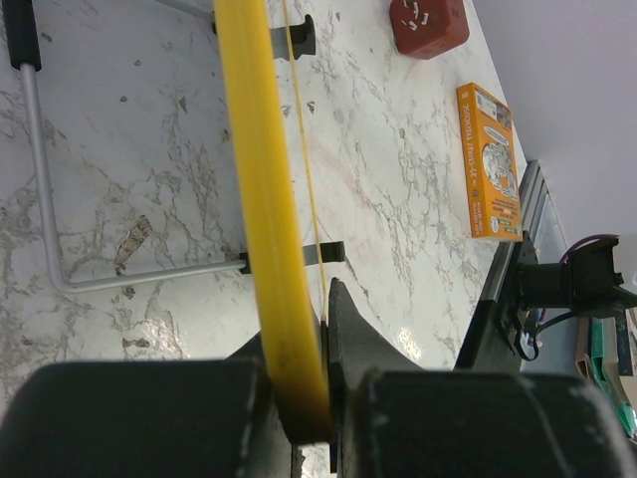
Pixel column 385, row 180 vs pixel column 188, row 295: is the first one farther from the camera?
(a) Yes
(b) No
a
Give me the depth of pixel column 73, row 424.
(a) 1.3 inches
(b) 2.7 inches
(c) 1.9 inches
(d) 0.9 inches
a
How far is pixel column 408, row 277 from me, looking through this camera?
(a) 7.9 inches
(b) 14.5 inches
b
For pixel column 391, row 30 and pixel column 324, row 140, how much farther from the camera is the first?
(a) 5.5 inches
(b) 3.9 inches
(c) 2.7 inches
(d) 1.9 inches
b
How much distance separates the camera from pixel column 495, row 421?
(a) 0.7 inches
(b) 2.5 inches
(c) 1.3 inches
c
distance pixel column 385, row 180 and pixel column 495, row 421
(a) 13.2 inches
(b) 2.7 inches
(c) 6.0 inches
a
